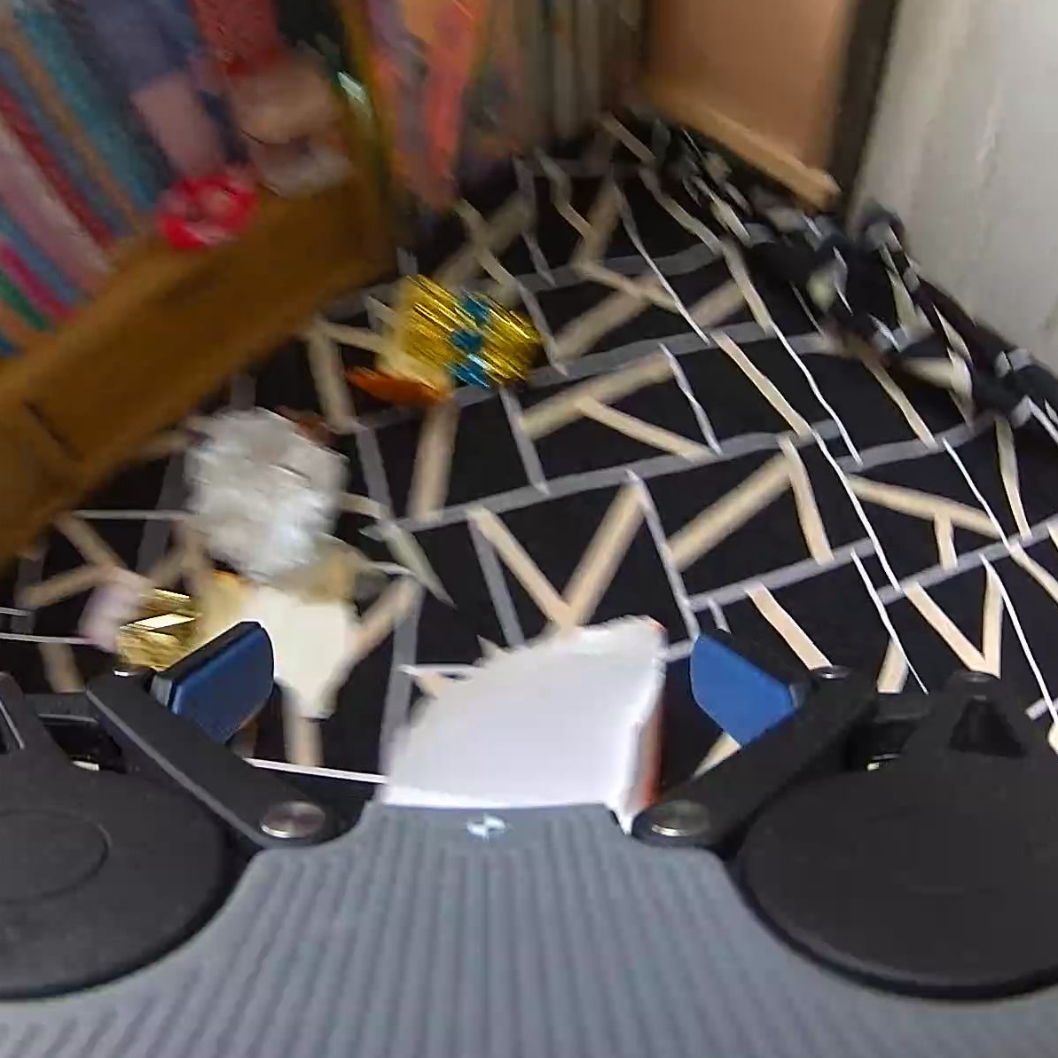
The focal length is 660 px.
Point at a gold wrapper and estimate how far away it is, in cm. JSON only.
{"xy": [469, 340], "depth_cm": 32.9}
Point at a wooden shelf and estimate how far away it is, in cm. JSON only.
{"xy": [79, 402], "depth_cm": 31.0}
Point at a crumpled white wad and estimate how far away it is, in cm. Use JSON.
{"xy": [265, 499], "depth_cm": 28.6}
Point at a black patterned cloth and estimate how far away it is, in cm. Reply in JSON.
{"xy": [806, 437], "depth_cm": 30.4}
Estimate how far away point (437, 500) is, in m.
0.307
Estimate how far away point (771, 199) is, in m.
0.375
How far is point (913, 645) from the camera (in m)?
0.241
